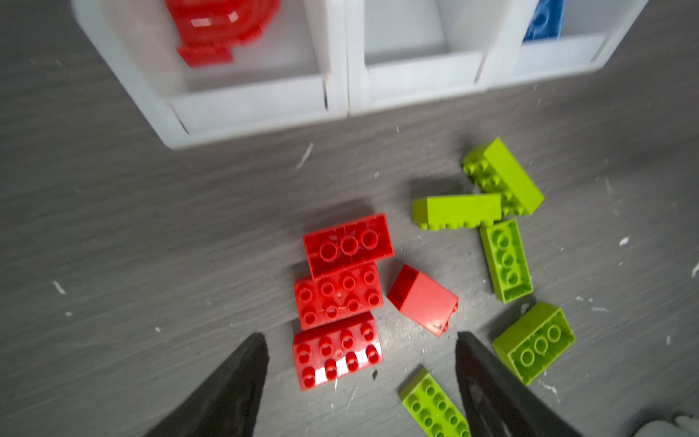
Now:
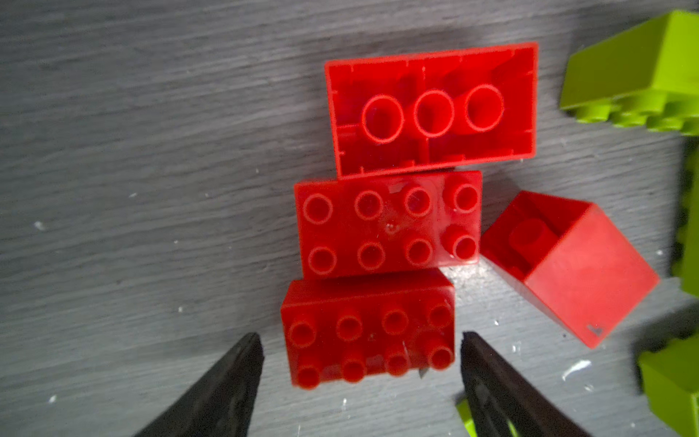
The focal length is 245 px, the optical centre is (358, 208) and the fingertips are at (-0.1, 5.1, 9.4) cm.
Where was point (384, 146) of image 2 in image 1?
[330, 262]
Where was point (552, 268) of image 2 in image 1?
[410, 300]
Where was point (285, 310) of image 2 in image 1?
[294, 347]
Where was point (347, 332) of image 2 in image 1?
[326, 352]
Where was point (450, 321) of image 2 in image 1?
[374, 337]
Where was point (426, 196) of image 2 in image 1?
[352, 280]
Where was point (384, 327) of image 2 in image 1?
[344, 346]
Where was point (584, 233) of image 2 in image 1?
[419, 283]
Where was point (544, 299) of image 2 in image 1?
[410, 316]
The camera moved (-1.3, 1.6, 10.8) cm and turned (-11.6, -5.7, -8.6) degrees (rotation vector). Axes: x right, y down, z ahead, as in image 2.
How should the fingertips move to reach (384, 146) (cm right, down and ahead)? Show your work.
Same point in image 1: (330, 262)
Lens distortion: small, but non-square pixels can throw off triangulation
Depth ≈ 8.0 cm
Right of the camera = (x − centre x) × depth ÷ focal length = (384 − 358) × 8.0 ÷ 245 = 0.8 cm
Down from the camera = (y − centre y) × depth ÷ focal length = (146 − 208) × 8.0 ÷ 245 = -2.0 cm
From the fingertips = (right, down, depth) − fingertips = (0.8, -2.0, 8.0) − (-0.1, 5.1, 9.4) = (0.9, -7.1, -1.4) cm
If I closed now, would that point be between the fingertips? no
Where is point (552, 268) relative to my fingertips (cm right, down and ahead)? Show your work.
Same point in image 1: (410, 300)
Lens distortion: small
With the camera's turn undone = (410, 300) rotated by (11.6, 5.7, 8.6) degrees = (422, 256)
Parallax in x = 422 − 552 = -130 px
Pixels from centre = 422 − 358 = 64 px
Depth = (focal length × move right − pixels from centre × move ahead) ÷ parallax = (245 × (-1.3) − 64 × 10.8) ÷ (-130) = (-318.5 − 691.2) ÷ (-130) = -1009.7 ÷ (-130) = 7.8 cm
Right of the camera = (x − centre x) × depth ÷ focal length = (552 − 358) × 7.8 ÷ 245 = 6.2 cm
Down from the camera = (y − centre y) × depth ÷ focal length = (268 − 208) × 7.8 ÷ 245 = 1.9 cm
From the fingertips = (right, down, depth) − fingertips = (6.2, 1.9, 7.8) − (-0.1, 5.1, 9.4) = (6.3, -3.2, -1.6) cm
If I closed now, would that point be between the fingertips? no
